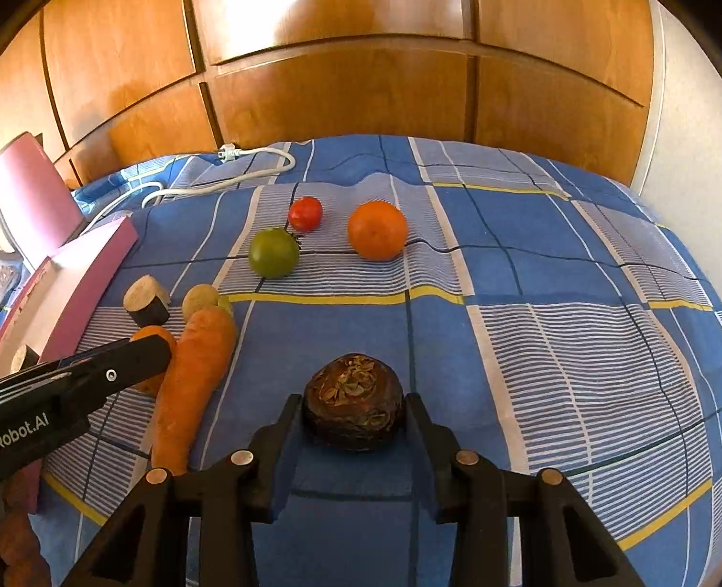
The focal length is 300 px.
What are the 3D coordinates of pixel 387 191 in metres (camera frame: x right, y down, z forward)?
(0.023, -0.090, 0.246)

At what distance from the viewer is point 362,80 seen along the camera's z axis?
1.106ft

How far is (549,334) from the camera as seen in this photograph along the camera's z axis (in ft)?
0.47

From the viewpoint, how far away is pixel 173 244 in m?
0.24

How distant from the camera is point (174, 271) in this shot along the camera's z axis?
20.9 centimetres

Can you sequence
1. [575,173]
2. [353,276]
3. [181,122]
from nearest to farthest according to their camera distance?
[353,276] → [575,173] → [181,122]

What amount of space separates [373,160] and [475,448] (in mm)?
287

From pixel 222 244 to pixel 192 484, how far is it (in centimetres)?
20.6

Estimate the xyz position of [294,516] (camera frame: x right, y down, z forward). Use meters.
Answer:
(-0.025, 0.084, 0.086)

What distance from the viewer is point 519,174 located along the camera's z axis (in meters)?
0.29

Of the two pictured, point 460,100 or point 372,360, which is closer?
point 372,360

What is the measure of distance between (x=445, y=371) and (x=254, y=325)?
10.7 centimetres

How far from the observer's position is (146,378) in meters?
0.10

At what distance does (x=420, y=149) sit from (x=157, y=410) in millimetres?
369

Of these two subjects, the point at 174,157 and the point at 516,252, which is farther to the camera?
the point at 174,157

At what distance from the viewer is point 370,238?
0.588 feet

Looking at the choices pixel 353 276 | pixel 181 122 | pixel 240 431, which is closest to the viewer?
pixel 240 431

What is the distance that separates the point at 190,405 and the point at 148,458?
42 millimetres

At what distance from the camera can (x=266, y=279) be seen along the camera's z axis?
190 millimetres

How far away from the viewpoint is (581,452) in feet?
0.28

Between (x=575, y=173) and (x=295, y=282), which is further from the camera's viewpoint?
(x=575, y=173)

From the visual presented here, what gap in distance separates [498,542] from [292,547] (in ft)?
0.26

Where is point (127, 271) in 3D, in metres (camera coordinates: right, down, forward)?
(-0.223, -0.028, 0.217)
